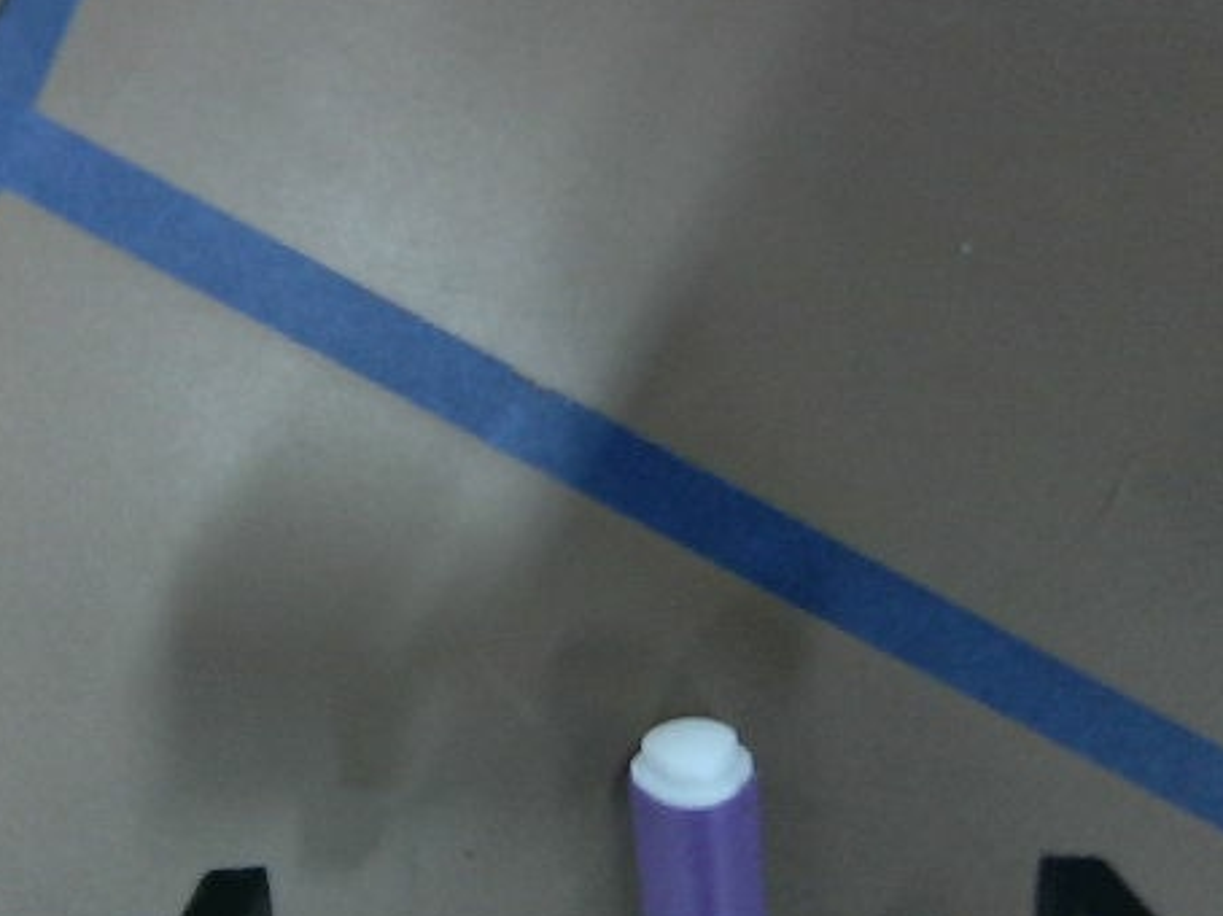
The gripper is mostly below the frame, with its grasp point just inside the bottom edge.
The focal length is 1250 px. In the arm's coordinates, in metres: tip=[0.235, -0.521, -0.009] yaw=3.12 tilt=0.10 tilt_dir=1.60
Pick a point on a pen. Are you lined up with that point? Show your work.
Pen: pixel (704, 906)
Going straight down, the gripper lands at: (645, 889)
Error right in the picture ≈ 0.007 m
Error up in the picture ≈ 0.000 m
Picture right, in the arm's axes = (cos(yaw), sin(yaw)) = (cos(3.12), sin(3.12)) = (-1.000, 0.022)
Picture up, in the arm's axes = (-sin(yaw), cos(yaw)) = (-0.022, -1.000)
Move = error right * picture right + error up * picture up = 0.007 * (-1.000, 0.022) + 0.000 * (-0.022, -1.000) = (-0.007, 0.000) m
Goal = tip + move = (0.235, -0.521) + (-0.007, 0.000) = (0.228, -0.521) m
Distance to move = sqrt((-0.007)^2 + 0.000^2) = 0.007 m
Lined up (within 0.02 m)? 0.007 < 0.02, so yes
